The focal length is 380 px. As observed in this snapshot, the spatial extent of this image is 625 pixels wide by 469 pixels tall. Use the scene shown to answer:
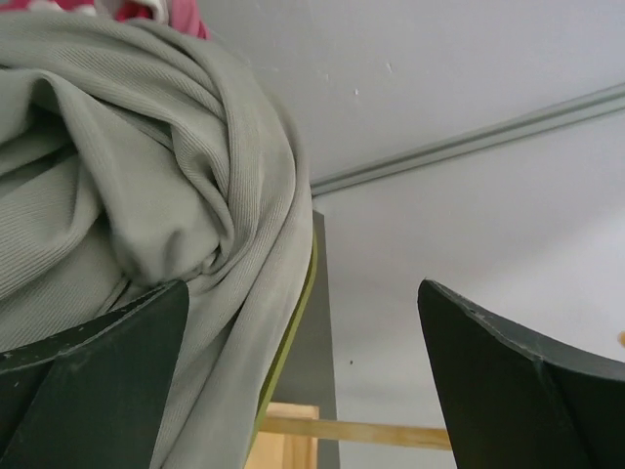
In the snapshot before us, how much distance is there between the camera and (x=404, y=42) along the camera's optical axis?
0.440m

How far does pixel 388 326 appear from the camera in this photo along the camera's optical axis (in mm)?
675

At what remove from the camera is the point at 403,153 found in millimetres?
687

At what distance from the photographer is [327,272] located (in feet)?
2.495

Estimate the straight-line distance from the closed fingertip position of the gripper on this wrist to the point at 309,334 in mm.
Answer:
533

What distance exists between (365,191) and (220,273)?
634 mm

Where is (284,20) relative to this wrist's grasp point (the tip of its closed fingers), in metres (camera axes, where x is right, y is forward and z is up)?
(-0.026, 0.253, 0.251)

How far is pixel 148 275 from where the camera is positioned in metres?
0.126

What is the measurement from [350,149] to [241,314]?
1.833 feet

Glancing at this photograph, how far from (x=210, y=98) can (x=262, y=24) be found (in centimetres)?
32.2

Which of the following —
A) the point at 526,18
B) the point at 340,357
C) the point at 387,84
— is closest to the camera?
the point at 526,18

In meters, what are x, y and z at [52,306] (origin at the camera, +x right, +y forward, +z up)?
(-0.075, 0.109, -0.020)

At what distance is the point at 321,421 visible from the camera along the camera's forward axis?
38.8 cm

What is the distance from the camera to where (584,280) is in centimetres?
53.6

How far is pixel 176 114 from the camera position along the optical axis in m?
0.130

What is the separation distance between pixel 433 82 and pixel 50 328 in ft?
1.706

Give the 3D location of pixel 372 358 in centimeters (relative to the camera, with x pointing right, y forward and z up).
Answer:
(10.7, 67.9, -21.4)

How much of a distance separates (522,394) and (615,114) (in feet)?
2.144

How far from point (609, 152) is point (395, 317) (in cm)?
40.6

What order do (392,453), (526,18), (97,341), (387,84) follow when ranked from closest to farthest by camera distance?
(97,341) → (526,18) → (387,84) → (392,453)

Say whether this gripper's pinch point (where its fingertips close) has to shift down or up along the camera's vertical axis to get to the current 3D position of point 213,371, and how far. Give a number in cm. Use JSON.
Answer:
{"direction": "down", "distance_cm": 3.0}

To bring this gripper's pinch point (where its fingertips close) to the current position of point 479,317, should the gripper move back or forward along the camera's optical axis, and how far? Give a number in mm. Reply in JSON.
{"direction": "back", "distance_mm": 45}

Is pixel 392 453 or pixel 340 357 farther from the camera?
pixel 340 357

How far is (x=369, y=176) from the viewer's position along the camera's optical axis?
0.735m

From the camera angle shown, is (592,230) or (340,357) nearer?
(592,230)

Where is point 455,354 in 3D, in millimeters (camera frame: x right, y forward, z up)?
(42, 113, -34)

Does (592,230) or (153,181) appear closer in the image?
(153,181)
